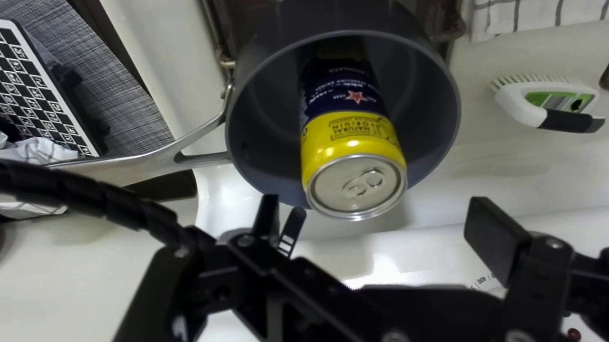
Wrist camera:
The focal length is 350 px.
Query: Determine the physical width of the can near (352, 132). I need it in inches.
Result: 2.1 inches
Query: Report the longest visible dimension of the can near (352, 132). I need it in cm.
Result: 10.1 centimeters
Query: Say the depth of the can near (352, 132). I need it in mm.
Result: 170 millimeters
